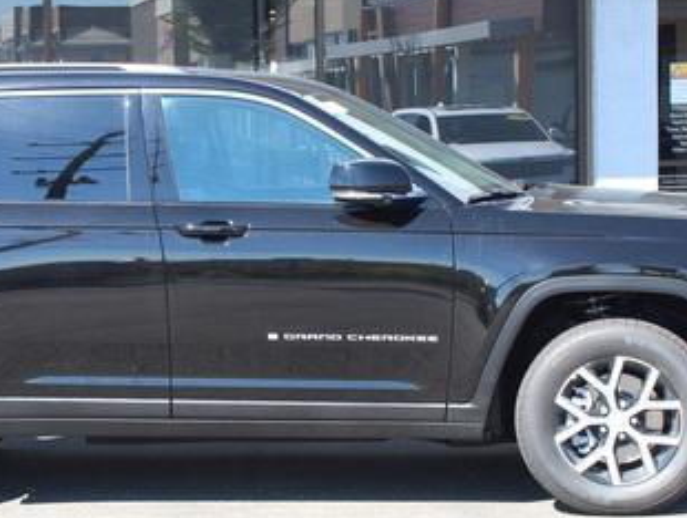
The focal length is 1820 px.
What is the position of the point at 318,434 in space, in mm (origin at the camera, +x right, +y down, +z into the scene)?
(-102, 712, 7349)

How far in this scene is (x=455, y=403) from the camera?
7.32m

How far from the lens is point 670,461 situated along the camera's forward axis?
286 inches

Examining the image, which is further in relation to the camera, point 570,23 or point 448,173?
point 570,23

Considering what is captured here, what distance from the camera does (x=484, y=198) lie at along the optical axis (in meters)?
7.49

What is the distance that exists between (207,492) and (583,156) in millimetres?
7589

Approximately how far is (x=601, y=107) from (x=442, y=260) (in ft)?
25.3

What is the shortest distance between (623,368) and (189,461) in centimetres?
240

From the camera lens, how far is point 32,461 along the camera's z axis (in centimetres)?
880

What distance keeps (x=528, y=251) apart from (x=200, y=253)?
1304 mm

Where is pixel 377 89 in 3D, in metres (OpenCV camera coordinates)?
(0.27, -1.34, 14.57)

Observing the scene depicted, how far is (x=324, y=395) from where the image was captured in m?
7.30

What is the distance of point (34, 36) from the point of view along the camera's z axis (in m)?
14.1

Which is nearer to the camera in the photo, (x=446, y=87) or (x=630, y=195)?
(x=630, y=195)

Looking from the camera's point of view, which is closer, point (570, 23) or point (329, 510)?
point (329, 510)

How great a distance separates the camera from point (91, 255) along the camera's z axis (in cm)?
732

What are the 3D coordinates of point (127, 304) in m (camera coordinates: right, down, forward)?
(-0.87, 0.18, 7.33)

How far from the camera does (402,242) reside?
7278 mm

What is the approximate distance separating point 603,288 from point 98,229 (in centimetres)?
203

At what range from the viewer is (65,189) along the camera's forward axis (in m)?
7.46

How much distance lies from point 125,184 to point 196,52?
697 cm
